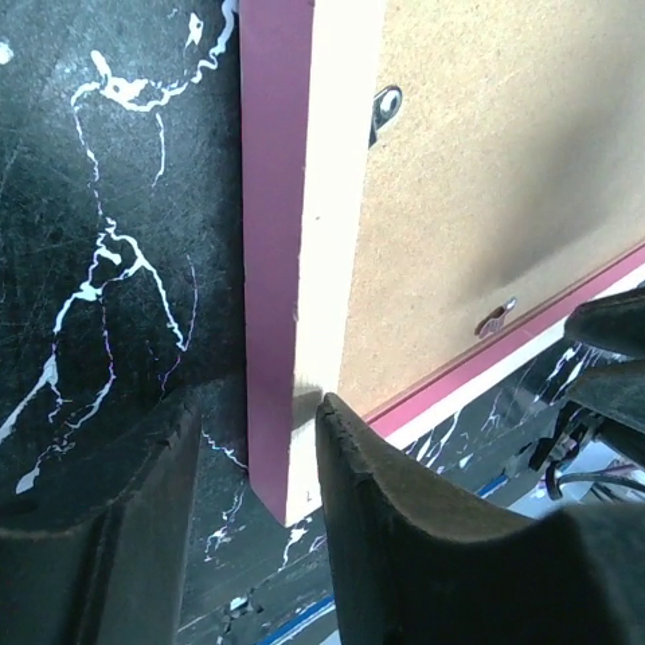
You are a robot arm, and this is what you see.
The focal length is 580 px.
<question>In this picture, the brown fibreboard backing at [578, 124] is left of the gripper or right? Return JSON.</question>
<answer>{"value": "right"}</answer>
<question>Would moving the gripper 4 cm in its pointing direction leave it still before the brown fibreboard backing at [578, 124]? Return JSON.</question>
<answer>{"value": true}</answer>
